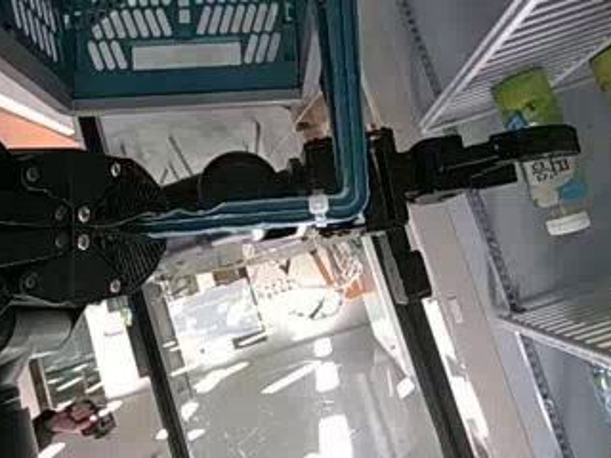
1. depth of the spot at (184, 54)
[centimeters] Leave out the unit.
40.8
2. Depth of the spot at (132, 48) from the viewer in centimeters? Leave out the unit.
39.8
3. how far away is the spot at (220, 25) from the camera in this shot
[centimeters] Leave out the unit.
40.2
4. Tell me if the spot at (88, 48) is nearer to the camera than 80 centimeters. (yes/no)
yes
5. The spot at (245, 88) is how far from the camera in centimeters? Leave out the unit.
42.2
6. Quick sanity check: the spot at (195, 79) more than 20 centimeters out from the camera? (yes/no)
yes
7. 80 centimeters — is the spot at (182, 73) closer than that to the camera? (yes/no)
yes
